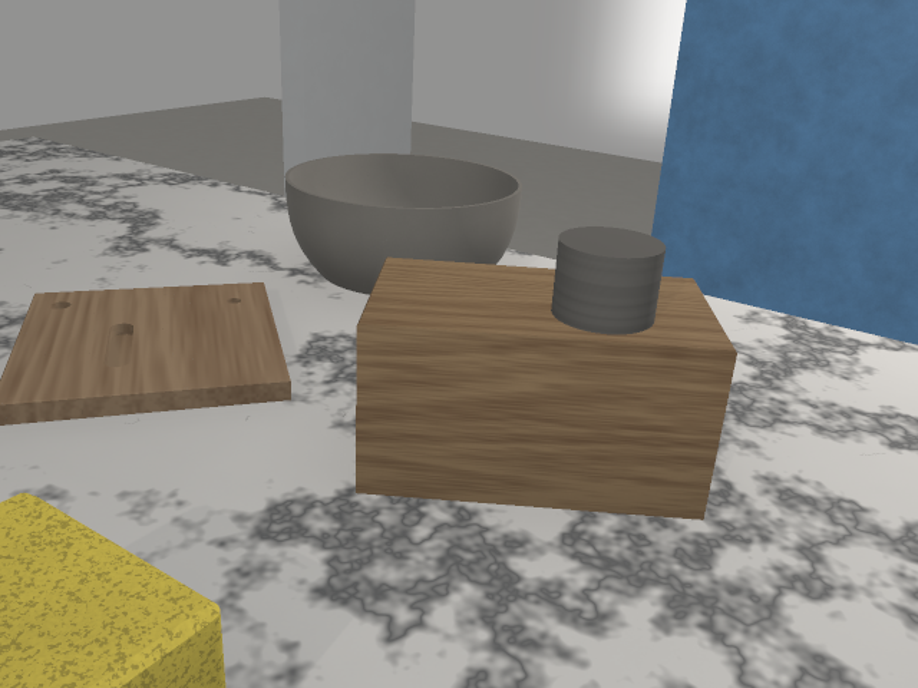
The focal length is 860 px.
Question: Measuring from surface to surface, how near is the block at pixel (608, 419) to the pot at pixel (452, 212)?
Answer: Approx. 9.0 centimetres

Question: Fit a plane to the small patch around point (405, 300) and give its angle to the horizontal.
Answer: Approx. 0°

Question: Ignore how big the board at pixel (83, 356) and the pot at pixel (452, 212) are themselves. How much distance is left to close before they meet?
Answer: Approx. 2.8 centimetres

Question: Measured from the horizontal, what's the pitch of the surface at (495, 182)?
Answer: Approx. 88°

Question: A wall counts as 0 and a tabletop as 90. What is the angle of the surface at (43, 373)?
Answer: Approx. 90°

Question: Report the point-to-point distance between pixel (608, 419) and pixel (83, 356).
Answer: Approx. 19.5 centimetres

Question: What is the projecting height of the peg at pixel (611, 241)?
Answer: Approx. 2.2 centimetres

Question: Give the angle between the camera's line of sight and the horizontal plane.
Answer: Approx. 24°

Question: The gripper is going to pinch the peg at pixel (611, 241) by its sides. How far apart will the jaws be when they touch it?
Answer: Approx. 3.0 centimetres

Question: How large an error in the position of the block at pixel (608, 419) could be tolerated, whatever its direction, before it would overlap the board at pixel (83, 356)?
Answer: Approx. 3.3 centimetres

